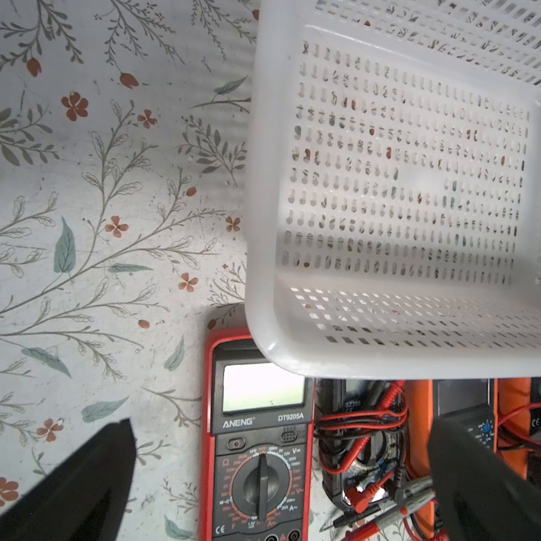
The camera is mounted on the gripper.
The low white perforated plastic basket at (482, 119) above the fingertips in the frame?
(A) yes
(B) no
A
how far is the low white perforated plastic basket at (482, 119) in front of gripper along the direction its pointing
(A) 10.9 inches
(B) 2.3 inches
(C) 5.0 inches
A
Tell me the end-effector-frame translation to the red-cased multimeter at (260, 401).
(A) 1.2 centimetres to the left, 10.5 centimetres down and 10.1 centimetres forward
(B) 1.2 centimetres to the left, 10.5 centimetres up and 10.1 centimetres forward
A
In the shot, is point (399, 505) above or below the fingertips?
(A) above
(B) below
B
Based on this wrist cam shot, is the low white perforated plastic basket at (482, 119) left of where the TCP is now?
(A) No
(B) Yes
A
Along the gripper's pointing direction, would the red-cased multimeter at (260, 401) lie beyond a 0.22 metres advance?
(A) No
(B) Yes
A
